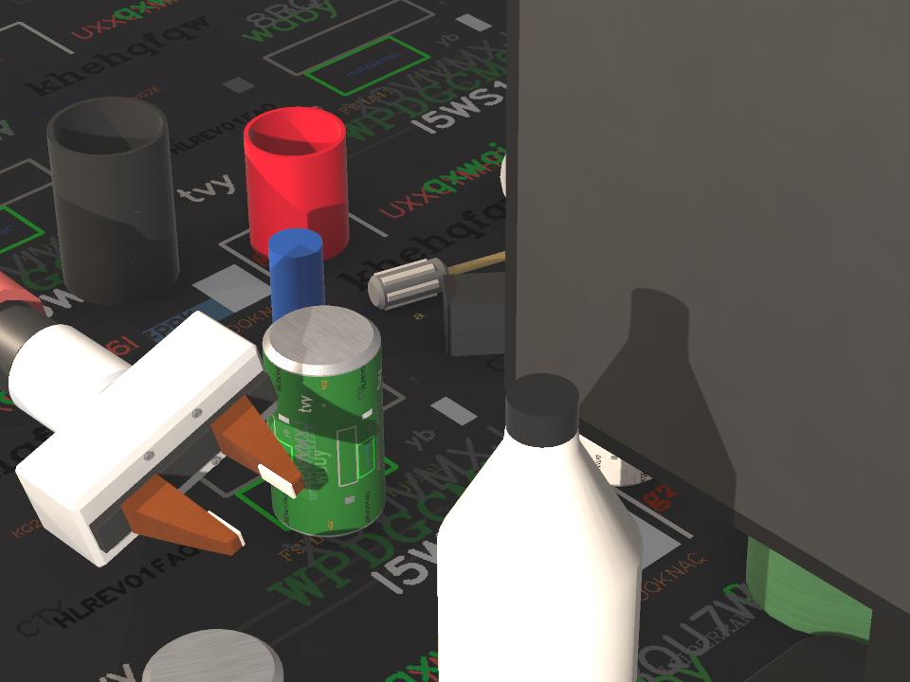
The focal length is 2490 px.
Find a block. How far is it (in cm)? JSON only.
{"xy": [474, 314], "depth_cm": 155.8}
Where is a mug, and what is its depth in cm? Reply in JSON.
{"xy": [114, 200], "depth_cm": 157.8}
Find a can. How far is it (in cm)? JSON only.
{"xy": [328, 418], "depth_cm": 137.5}
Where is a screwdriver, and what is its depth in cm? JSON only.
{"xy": [418, 280], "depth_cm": 161.2}
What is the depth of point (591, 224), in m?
1.220
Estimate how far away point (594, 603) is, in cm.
103.2
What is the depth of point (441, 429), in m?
1.513
